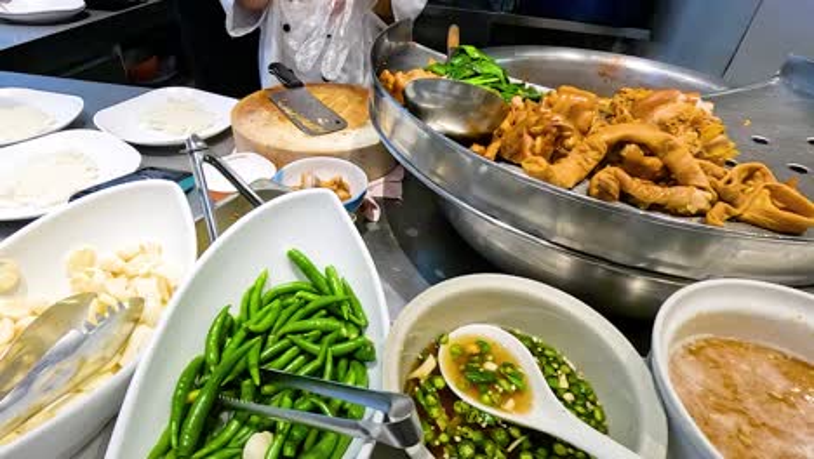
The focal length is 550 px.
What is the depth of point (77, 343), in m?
0.473
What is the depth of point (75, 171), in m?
0.862
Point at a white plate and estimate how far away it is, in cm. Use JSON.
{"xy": [141, 103], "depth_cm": 107.5}
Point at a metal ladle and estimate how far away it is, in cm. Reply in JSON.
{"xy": [456, 108], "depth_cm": 71.0}
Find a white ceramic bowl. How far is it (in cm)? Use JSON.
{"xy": [327, 172], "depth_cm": 81.2}
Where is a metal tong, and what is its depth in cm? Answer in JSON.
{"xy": [364, 428], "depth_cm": 40.8}
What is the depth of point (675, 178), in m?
0.612
